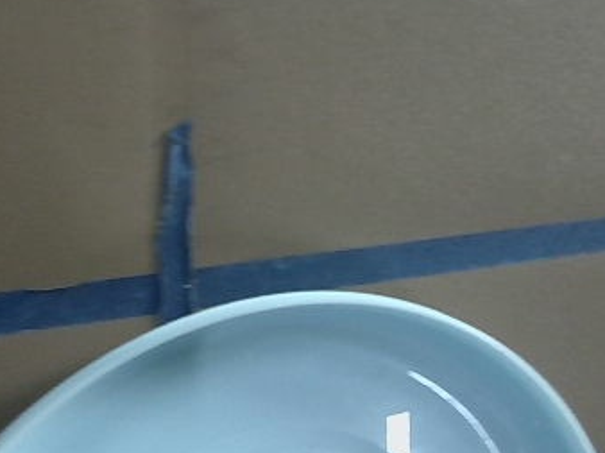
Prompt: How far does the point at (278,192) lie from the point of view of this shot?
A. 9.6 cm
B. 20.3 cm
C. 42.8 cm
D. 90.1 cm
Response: B

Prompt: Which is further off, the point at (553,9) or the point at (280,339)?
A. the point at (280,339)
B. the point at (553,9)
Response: B

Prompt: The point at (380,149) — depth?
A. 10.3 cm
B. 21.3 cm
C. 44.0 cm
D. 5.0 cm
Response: B

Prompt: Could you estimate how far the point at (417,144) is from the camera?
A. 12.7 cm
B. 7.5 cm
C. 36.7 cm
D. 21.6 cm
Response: D

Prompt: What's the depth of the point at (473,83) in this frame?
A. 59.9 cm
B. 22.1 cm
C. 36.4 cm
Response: B

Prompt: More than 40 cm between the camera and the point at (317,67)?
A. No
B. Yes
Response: A

